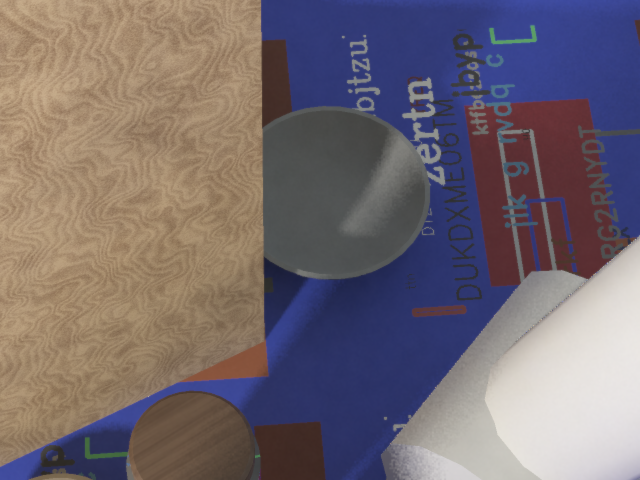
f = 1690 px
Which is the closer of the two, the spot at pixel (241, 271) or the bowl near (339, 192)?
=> The spot at pixel (241, 271)
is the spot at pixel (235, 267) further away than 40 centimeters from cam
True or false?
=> True
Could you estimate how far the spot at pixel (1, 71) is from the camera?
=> Around 63.9 centimeters
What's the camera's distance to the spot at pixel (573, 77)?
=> Around 106.2 centimeters
